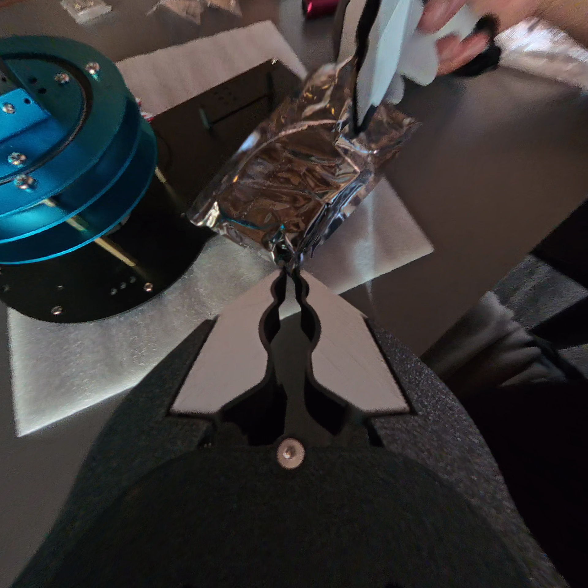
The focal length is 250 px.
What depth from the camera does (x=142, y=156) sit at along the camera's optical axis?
13.1 centimetres

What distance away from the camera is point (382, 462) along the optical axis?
5.0 centimetres

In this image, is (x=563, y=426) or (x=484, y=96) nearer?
(x=563, y=426)

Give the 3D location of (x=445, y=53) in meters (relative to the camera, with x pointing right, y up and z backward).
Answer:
(0.116, 0.185, -0.189)

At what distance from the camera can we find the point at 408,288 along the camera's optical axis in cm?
17.1

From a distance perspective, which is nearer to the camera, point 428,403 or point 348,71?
point 428,403

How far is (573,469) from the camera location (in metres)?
0.15

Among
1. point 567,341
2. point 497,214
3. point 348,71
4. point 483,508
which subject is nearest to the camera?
point 483,508

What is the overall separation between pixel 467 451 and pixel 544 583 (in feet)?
0.06

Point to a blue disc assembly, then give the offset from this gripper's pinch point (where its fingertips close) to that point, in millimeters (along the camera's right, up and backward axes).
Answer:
(73,152), offset (-93, 45, 48)

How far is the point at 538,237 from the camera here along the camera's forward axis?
18.2cm

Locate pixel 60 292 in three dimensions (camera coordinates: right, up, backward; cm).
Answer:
(-14.9, 0.1, -15.8)

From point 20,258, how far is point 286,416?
0.16 m

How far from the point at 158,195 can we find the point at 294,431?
18.8 cm

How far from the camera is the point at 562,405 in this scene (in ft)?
0.62

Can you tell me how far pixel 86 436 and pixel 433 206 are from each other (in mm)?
278

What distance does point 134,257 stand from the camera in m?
0.17

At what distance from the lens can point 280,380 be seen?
0.15m
